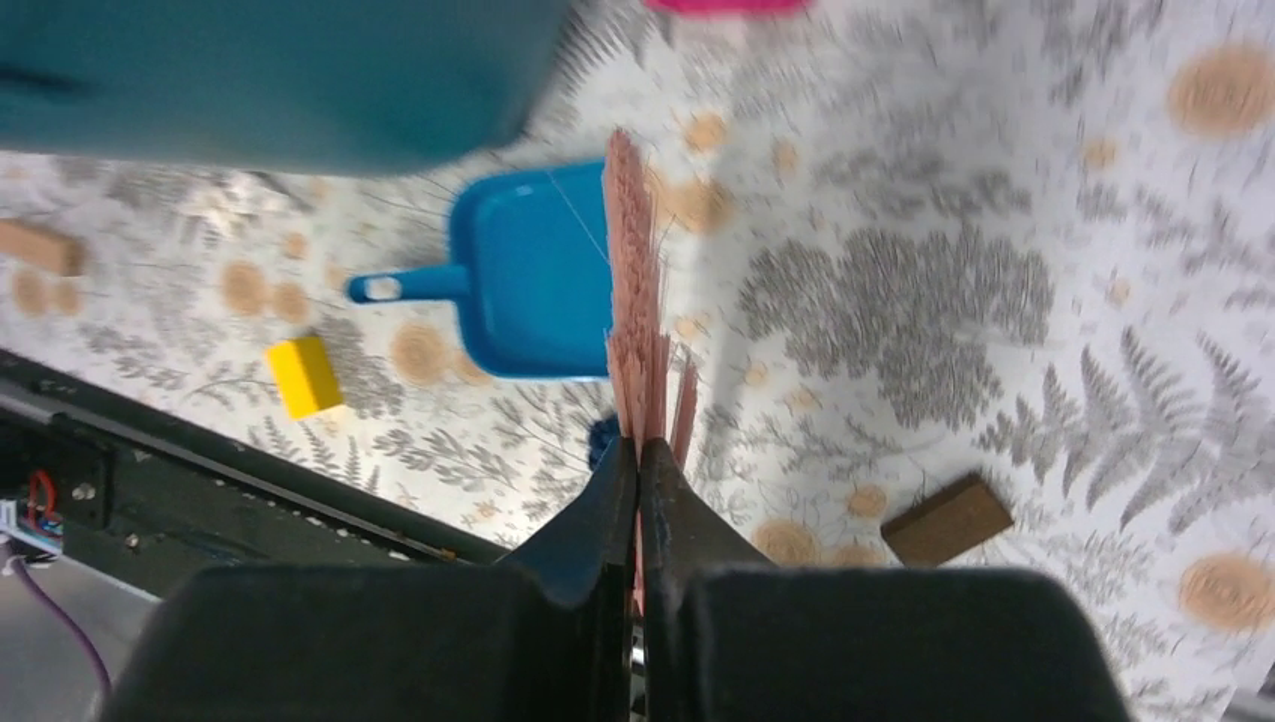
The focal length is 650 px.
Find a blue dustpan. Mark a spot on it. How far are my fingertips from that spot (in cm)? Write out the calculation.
Where the fingertips would meet: pixel (640, 448), depth ≈ 14.9 cm
Blue dustpan: pixel (523, 279), depth ≈ 39.3 cm
Ahead = object depth − fingertip depth = 39.3 − 14.9 = 24.4 cm
Right of the fingertips ≈ -7.1 cm
Down from the fingertips ≈ -7.2 cm
Distance = √(ahead² + right² + down²) = √(24.4² + (-7.1)² + (-7.2)²) = 26.4 cm
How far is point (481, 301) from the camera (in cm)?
40.0
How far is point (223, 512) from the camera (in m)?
0.495
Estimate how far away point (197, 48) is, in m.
0.169
